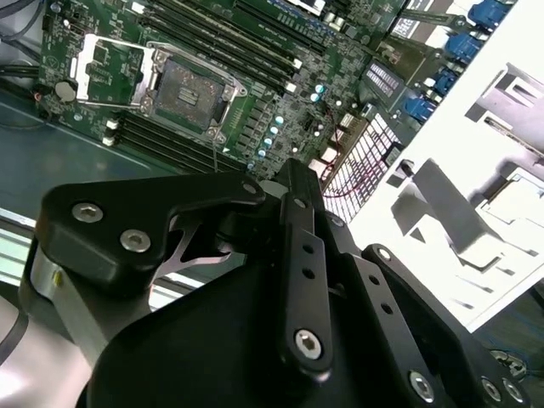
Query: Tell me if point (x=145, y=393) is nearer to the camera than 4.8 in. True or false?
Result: true
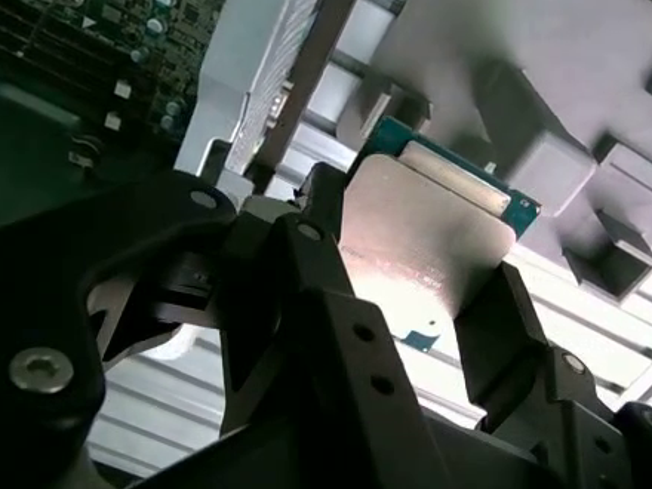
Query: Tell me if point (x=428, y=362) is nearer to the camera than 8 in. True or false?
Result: false
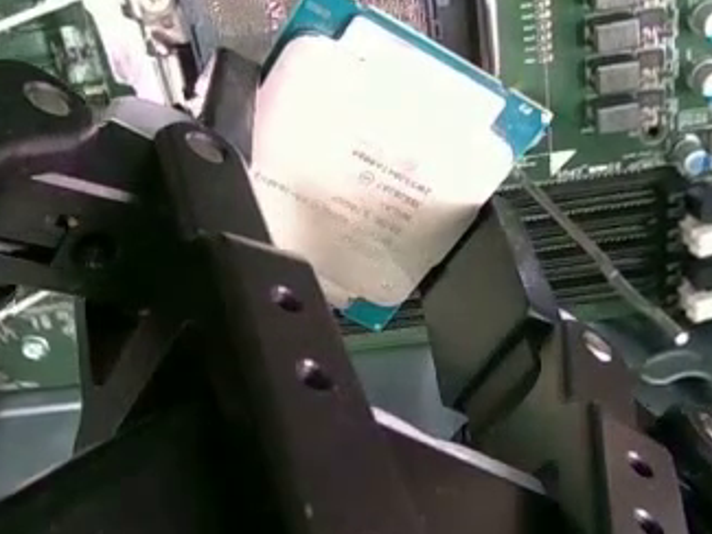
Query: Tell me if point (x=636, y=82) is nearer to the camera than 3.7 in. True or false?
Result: false
